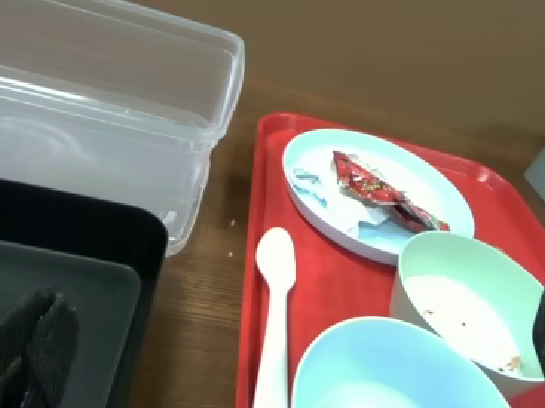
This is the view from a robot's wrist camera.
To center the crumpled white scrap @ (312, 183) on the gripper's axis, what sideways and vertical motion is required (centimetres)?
The gripper should go 0.7 cm right and 15.3 cm down.
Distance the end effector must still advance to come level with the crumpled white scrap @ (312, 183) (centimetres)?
Around 30.4 cm forward.
